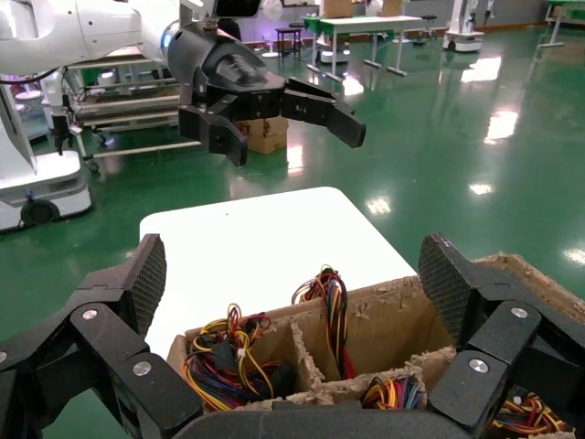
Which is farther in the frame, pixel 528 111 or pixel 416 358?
pixel 528 111

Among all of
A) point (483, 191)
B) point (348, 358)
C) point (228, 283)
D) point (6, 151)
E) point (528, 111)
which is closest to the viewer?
point (348, 358)

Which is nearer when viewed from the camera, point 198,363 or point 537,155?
point 198,363

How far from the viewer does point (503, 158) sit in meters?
2.66

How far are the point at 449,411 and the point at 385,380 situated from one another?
0.30m

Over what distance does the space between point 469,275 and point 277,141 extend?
9.245ft

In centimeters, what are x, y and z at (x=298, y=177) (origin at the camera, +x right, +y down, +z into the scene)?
(3.1, -25.5, 247.0)

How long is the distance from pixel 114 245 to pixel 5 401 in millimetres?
1962

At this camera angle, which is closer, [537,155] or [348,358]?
[348,358]

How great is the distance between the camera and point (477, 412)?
2.75 inches

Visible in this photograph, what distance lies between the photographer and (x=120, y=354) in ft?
0.27

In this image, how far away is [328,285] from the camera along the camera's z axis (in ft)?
1.37

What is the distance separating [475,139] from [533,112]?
2.856 feet

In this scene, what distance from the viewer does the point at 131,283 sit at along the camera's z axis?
11.1cm

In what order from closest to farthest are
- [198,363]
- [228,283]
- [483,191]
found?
[198,363] < [228,283] < [483,191]

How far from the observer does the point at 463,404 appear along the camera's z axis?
0.07 metres

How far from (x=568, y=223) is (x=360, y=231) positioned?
1.60 m

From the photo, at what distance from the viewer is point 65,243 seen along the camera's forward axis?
72.85 inches

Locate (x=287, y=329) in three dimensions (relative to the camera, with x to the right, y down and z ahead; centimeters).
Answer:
(-0.6, 11.2, 40.6)

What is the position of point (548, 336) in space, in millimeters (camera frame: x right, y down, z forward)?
(63, 29, 102)

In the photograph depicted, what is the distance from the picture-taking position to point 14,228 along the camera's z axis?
192.1 centimetres

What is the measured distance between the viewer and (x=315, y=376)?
35.4 centimetres

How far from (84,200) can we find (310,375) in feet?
6.69
